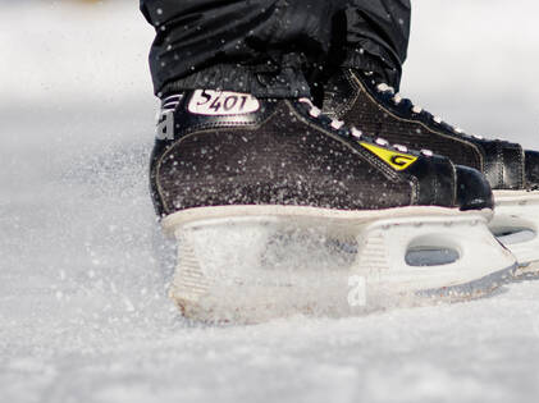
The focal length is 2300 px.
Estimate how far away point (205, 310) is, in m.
1.63
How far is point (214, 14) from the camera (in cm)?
168.6
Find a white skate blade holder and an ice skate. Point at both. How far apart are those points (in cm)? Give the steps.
White skate blade holder: pixel (329, 257), depth ~ 169.5 cm
Ice skate: pixel (311, 214), depth ~ 166.7 cm
Offset across the image ~ 3.7 cm
Depth offset = 169.5 - 166.7 = 2.8 cm
Distance = sqrt(offset across the image**2 + depth offset**2) = sqrt(3.7**2 + 2.8**2) = 4.6 cm
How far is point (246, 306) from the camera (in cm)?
163.7
